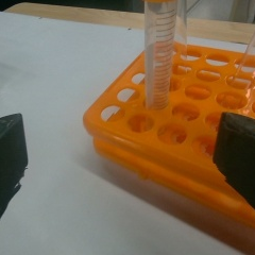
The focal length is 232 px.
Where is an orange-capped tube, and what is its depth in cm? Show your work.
Position in the image: (161, 59)
Edges: (144, 54), (172, 54)
Apparent span = 172 − 144 = 28 px
Real span ≈ 1.6 cm
Distance from the camera = focal length × real span ÷ apparent span = 232 × 1.6 ÷ 28 = 13.3 cm
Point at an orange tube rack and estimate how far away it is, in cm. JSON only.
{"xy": [176, 148], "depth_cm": 13.8}
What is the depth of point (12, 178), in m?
0.082
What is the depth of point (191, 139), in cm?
14.0
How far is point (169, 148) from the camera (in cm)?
13.9
